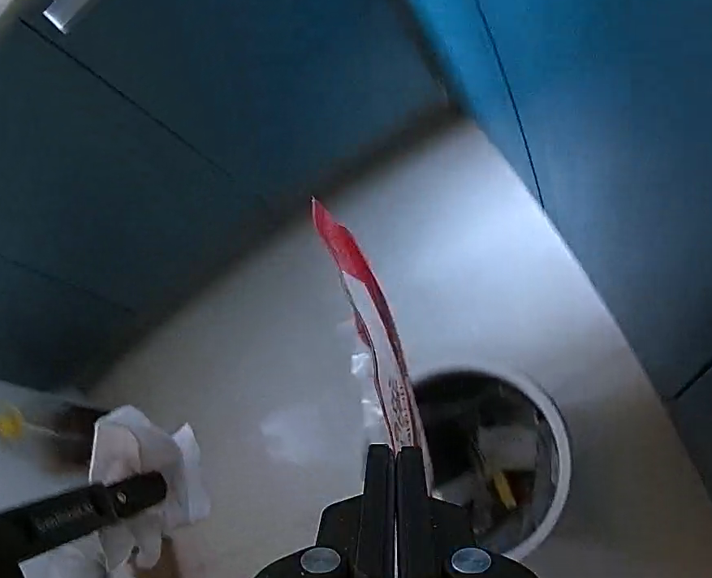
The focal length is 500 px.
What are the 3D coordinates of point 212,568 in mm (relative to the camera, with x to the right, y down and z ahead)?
(-323, 594, 922)

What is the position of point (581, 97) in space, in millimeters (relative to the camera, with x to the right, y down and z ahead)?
(154, -137, 305)

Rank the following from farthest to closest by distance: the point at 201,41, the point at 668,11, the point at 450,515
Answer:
the point at 201,41 > the point at 668,11 > the point at 450,515

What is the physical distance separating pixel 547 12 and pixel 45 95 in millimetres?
677

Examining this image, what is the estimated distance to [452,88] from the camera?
0.862 meters

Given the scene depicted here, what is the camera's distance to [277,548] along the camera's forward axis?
2.863 feet

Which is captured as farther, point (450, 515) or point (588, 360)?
point (588, 360)

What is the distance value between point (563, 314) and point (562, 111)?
0.482 meters

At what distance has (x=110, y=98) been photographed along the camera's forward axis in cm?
65.5

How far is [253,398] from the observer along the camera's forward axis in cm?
101.0

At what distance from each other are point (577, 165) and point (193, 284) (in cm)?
92.5

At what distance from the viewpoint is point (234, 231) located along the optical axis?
40.86 inches

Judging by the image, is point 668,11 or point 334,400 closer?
point 668,11

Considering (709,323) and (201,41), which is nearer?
(709,323)

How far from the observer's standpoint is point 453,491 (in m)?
0.652

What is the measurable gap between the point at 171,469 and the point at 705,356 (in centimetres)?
39.7

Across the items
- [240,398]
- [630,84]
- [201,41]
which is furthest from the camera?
[240,398]

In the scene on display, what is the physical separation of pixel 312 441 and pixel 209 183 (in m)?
0.524

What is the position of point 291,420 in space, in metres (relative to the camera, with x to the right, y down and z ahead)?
(-0.128, 0.256, 0.951)

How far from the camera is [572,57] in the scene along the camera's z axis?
10.73 inches

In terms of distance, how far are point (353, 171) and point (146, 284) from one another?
20.38 inches

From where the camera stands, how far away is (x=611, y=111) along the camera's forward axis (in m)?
0.269

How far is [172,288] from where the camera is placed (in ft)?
3.630
